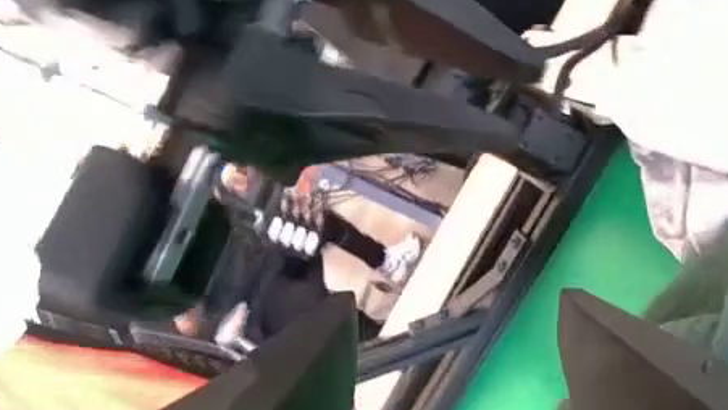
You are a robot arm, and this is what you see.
Tell me whether the surface at x=559, y=183 is closer to the camera than the surface at x=194, y=200. Answer in JSON. -> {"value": false}
Tell me whether the surface at x=460, y=393 is closer to the camera than the surface at x=257, y=328. Answer in JSON. -> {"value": true}
Tell me whether the surface at x=84, y=396 is closer to the camera than the surface at x=556, y=146. Answer in JSON. -> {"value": false}
